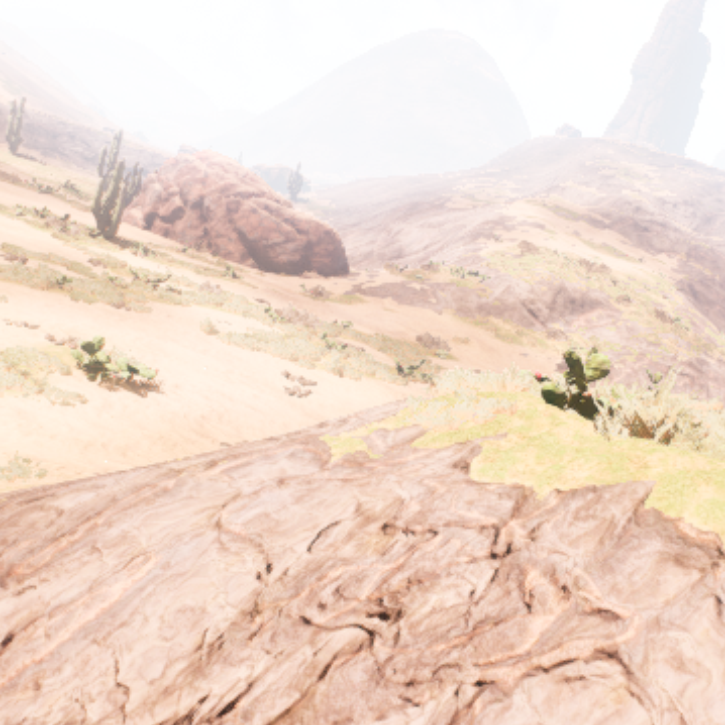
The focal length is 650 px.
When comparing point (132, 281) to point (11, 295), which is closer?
point (11, 295)

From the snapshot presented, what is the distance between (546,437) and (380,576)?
46.6 inches

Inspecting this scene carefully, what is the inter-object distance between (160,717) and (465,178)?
257 ft

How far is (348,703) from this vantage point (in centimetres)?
235

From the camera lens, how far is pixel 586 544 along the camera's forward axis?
103 inches

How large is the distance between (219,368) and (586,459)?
11.1 m

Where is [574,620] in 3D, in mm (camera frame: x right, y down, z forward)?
(826, 1005, 2363)

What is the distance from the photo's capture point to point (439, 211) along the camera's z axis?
59072 millimetres

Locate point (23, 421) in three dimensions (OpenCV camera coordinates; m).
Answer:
(-3.99, 0.73, 8.35)

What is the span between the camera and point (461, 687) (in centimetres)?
229

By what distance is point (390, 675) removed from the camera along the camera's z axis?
2.39 metres

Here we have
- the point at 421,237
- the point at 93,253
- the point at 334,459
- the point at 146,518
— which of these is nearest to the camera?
the point at 146,518

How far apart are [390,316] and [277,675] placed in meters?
27.4

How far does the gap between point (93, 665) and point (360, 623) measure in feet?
3.78

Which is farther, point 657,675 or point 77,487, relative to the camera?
point 77,487

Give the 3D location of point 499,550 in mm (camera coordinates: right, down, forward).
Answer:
(604, 820, 2713)

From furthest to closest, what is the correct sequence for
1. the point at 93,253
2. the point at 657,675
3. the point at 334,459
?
the point at 93,253, the point at 334,459, the point at 657,675

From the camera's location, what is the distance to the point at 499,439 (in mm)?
3478

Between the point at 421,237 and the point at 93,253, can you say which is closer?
the point at 93,253

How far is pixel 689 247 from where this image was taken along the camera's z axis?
5730 cm

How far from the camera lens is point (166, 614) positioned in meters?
2.92

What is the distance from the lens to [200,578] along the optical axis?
3.04m

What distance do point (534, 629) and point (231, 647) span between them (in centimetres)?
125
